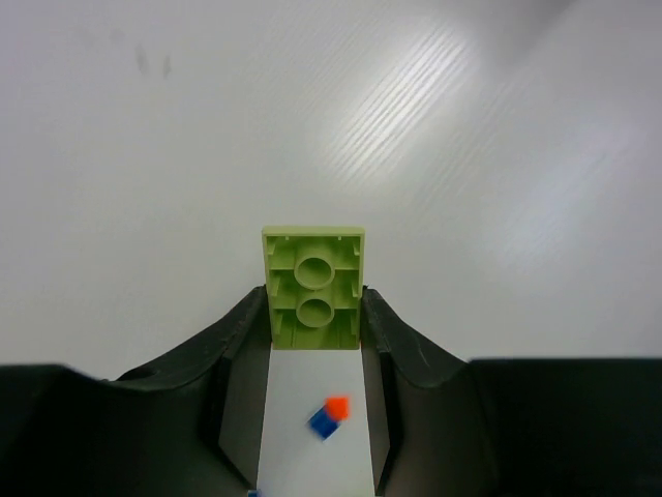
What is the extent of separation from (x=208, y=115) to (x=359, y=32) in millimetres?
116

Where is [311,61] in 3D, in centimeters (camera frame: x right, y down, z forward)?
(-1.6, -12.6, 27.2)

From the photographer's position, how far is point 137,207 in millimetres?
276

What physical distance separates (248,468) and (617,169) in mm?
307

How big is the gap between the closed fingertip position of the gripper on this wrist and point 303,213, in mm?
138

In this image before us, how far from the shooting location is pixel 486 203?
28.3 cm

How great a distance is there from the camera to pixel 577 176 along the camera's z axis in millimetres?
283

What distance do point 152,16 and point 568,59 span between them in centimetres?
28.3

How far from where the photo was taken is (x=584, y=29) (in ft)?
0.902

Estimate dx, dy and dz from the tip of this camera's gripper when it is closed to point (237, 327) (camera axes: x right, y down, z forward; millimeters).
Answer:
(-18, 2, -46)

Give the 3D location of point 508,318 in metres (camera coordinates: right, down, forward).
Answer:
(0.125, 0.050, 0.290)

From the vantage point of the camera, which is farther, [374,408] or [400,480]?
[374,408]

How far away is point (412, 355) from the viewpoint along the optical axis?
0.085 meters

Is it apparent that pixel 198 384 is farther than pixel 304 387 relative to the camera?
No

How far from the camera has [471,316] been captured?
0.949 ft

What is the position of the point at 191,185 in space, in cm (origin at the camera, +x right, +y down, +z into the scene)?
(-9.8, -4.3, 27.6)

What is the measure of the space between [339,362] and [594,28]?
29.1 centimetres

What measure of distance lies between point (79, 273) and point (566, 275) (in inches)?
13.52

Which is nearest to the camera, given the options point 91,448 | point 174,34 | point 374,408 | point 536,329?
point 91,448

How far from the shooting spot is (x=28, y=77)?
26.7cm

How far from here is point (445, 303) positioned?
0.288m

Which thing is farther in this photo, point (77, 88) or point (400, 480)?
point (77, 88)

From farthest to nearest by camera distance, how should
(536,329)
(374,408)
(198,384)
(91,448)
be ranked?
(536,329), (374,408), (198,384), (91,448)

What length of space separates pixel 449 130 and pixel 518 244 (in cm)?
9.4

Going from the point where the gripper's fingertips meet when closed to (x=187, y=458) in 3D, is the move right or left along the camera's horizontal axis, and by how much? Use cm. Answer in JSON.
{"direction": "left", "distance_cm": 1.7}

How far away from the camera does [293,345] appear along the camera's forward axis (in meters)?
0.141

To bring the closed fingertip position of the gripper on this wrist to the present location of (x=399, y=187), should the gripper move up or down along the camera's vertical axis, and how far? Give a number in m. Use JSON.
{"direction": "up", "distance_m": 0.061}
